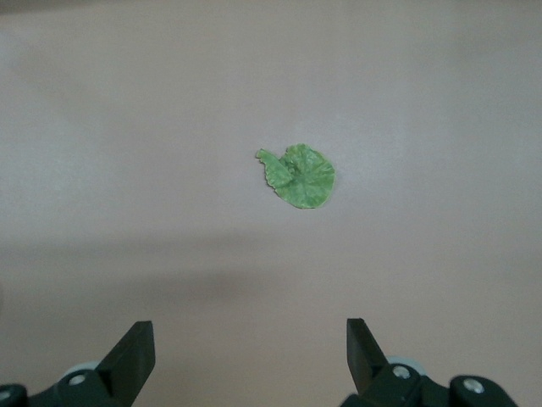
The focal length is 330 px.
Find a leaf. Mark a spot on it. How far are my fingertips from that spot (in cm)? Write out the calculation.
Where the fingertips would meet: pixel (251, 324), depth ≈ 16.4 cm
Leaf: pixel (301, 177), depth ≈ 57.8 cm
Ahead = object depth − fingertip depth = 57.8 − 16.4 = 41.4 cm
Right of the fingertips ≈ 6.2 cm
Down from the fingertips ≈ -10.8 cm
Straight-line distance = √(ahead² + right² + down²) = √(41.4² + 6.2² + (-10.8)²) = 43.2 cm
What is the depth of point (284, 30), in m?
0.574
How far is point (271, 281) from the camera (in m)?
0.592
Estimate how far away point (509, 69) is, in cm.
57.5
